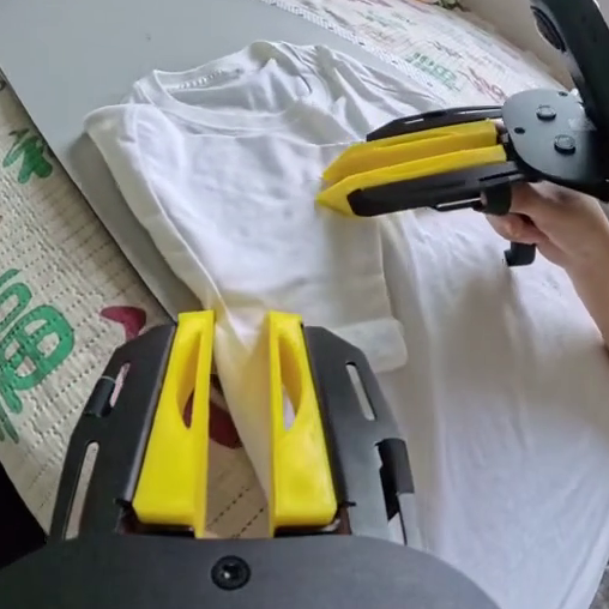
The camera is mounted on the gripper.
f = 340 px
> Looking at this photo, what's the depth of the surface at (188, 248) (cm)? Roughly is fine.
27 cm.
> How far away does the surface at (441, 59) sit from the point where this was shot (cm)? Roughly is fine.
81 cm.
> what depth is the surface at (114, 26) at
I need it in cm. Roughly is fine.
50 cm.
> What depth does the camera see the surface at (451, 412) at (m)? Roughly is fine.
0.28 m.
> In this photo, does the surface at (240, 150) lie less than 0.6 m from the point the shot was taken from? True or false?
True.
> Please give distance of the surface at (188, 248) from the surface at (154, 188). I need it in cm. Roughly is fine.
8 cm.
